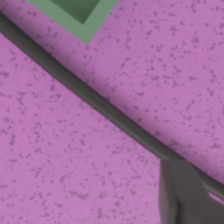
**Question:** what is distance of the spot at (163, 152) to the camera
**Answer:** 171 millimeters

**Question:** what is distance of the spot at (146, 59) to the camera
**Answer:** 167 millimeters

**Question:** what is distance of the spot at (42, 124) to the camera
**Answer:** 176 millimeters

